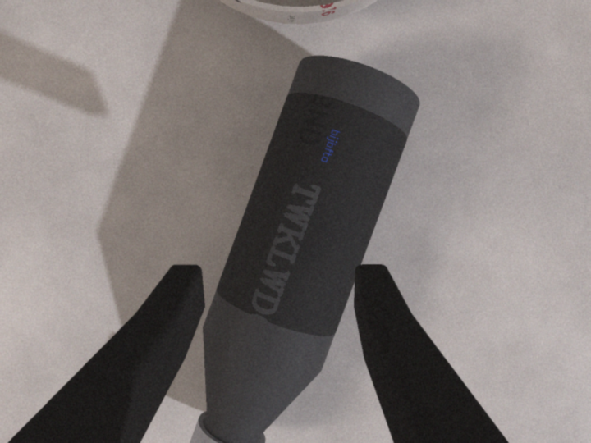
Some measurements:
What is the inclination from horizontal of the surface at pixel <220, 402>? 36 degrees
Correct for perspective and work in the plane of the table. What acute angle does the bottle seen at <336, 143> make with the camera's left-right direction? 70 degrees
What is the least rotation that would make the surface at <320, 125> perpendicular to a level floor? 70 degrees
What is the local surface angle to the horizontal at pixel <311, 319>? 28 degrees
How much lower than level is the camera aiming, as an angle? 89 degrees
